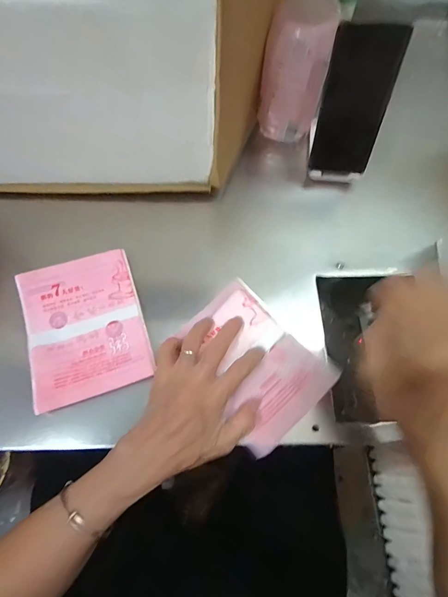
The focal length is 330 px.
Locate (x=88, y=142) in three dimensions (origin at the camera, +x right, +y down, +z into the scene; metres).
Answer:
(-0.234, -0.270, 0.565)

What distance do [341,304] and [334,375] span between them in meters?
0.127

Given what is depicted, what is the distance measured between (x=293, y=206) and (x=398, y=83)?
0.955 ft

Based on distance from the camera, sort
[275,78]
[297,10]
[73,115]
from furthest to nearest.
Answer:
[73,115], [275,78], [297,10]

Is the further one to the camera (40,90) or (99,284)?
(40,90)

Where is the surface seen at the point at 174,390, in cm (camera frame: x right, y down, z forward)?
(-4.8, 8.9, 31.6)

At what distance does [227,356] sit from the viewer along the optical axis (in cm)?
35.8

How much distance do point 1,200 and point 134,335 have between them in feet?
0.912

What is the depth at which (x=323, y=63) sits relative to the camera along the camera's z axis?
38.4 centimetres

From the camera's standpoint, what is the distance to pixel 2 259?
49.7 cm

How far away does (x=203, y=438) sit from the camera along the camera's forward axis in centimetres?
30.6

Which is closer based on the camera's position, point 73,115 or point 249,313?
point 249,313

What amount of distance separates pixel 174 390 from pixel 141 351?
0.071 m

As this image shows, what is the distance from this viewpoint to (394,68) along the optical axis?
0.365 meters

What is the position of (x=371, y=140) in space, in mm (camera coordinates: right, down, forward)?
(188, -202, 418)

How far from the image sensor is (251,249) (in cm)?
52.0

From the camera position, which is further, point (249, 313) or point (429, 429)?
point (249, 313)

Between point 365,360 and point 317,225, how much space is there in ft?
0.815

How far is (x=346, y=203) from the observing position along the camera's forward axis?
1.516 feet

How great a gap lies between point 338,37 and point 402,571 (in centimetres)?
60.2

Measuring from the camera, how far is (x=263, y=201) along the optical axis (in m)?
0.494

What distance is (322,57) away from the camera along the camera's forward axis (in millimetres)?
379

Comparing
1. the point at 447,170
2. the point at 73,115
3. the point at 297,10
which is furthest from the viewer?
the point at 73,115
